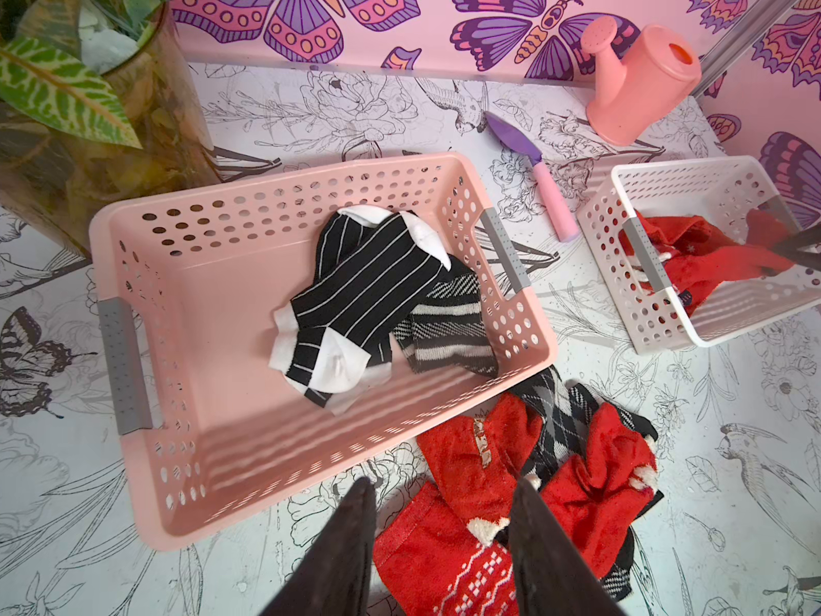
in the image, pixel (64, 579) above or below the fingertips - Below
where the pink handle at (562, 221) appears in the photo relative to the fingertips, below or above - Above
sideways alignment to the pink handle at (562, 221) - Right 5.8 inches
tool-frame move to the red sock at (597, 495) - Right 5.2 inches; down 7.4 inches; forward 5.3 inches
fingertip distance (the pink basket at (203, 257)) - 12.4 inches
